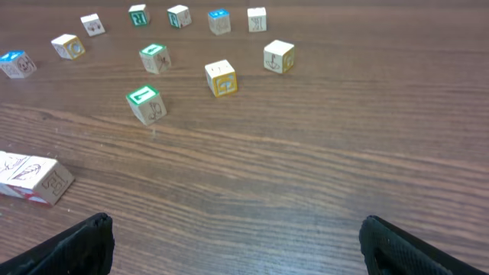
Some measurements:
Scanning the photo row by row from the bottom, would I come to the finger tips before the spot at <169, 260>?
No.

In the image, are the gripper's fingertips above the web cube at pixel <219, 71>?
No.

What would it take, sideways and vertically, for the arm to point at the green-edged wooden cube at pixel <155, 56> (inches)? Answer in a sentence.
Shift it 4.8 inches left and 1.2 inches up.

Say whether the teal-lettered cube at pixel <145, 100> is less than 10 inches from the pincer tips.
yes

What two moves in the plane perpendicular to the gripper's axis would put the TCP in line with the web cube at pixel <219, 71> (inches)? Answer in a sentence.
Translate 1.1 inches left and 0.7 inches up.

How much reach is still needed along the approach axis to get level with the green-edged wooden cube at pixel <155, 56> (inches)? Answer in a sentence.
It's 11.3 inches.

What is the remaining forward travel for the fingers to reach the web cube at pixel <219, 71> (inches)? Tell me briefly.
Around 9.1 inches forward.

